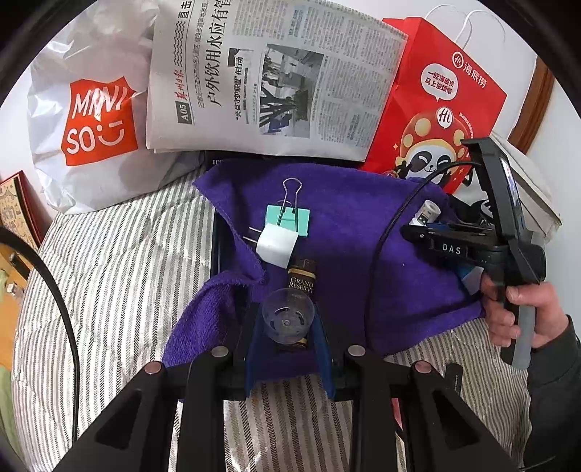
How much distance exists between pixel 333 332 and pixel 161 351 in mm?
127

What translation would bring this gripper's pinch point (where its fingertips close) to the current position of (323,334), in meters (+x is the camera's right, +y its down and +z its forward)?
(0.016, 0.001, -0.040)

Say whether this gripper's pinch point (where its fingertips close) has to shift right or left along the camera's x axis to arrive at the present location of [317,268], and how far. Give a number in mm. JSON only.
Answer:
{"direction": "right", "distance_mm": 27}

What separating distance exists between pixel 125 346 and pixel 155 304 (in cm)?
4.6

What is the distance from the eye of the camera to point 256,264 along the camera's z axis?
0.174m

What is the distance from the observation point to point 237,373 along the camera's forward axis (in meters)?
0.069

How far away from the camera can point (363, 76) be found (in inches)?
7.25

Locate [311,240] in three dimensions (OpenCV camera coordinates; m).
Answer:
(0.024, -0.011, 0.218)

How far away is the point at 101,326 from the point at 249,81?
25.8cm

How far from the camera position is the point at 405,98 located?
202 mm

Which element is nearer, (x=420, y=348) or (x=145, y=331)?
(x=145, y=331)

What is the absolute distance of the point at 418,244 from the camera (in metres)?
0.247

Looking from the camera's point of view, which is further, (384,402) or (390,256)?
(390,256)

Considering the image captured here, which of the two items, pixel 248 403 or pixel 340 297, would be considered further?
pixel 340 297

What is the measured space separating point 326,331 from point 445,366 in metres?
0.174

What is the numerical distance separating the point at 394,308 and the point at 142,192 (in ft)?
0.976

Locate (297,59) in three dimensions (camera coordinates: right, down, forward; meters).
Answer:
(0.010, -0.196, 0.165)

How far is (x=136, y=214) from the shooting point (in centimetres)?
20.7

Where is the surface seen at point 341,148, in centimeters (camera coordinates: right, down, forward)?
(6.7, -12.7, 24.9)

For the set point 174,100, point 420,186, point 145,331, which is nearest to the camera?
point 174,100

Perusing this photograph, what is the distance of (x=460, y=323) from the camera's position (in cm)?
15.5

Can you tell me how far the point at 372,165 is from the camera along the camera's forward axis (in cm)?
28.1

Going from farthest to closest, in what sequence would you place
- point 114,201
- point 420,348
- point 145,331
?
point 114,201 → point 420,348 → point 145,331

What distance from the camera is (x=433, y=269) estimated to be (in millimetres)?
229

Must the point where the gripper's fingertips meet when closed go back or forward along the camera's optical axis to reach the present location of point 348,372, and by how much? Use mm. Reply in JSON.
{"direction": "back", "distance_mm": 60}

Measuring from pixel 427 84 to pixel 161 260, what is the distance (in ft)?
1.216

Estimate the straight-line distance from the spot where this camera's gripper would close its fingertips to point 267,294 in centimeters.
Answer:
4.7
